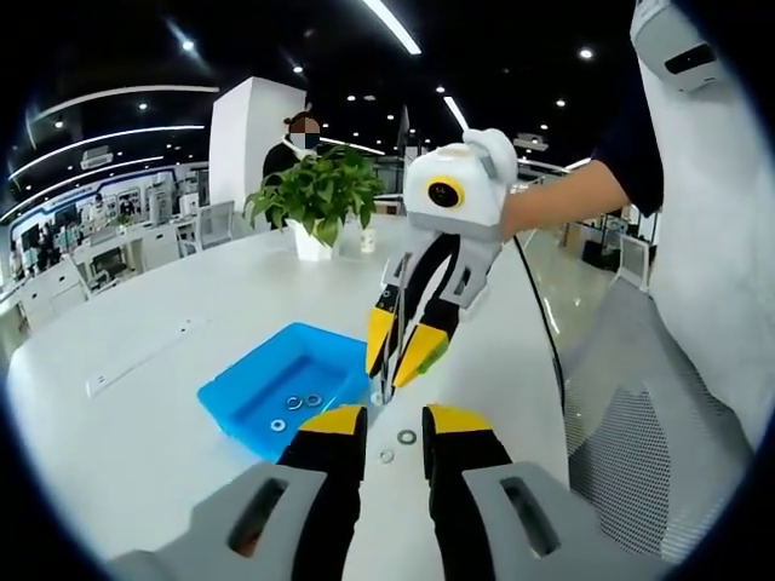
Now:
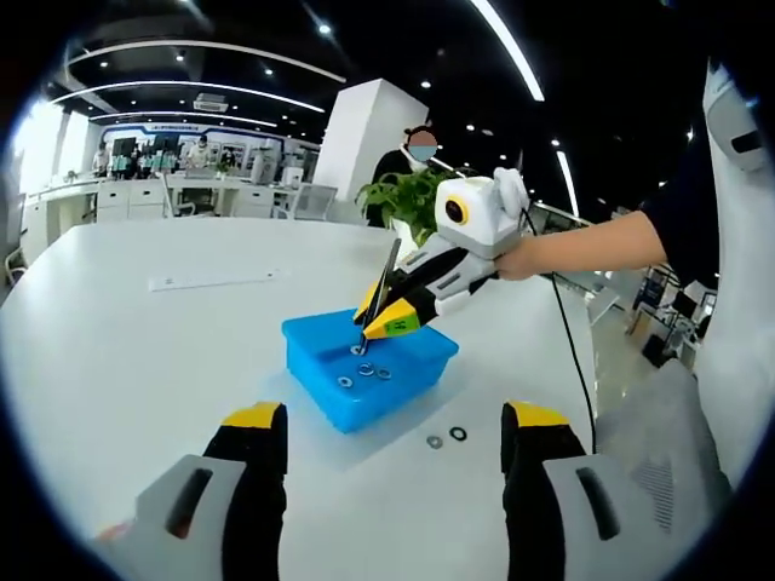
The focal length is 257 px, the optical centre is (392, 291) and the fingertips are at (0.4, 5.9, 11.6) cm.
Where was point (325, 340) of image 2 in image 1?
[249, 387]
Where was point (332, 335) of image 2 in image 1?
[256, 378]
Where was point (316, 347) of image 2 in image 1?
[241, 400]
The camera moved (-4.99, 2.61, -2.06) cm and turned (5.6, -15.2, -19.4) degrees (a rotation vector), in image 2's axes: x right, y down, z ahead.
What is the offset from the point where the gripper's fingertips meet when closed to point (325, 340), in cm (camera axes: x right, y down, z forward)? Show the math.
Match in image 1: (249, 387)
Lens distortion: too large to triangulate
Estimated depth ≈ 29.0 cm
Right of the camera ≈ -8.0 cm
Down from the camera ≈ 5.7 cm
Offset = (right, down, depth) - fingertips = (-8.0, 5.7, 29.0) - (0.4, 5.9, 11.6) = (-8.4, -0.2, 17.4) cm
Would closing now pinch that exact spot? no
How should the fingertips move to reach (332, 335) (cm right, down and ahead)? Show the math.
Match in image 1: (256, 378)
Lens distortion: too large to triangulate
Estimated depth ≈ 29.6 cm
Right of the camera ≈ -7.2 cm
Down from the camera ≈ 5.2 cm
Offset = (right, down, depth) - fingertips = (-7.2, 5.2, 29.6) - (0.4, 5.9, 11.6) = (-7.6, -0.7, 18.0) cm
Would closing now pinch that exact spot? no
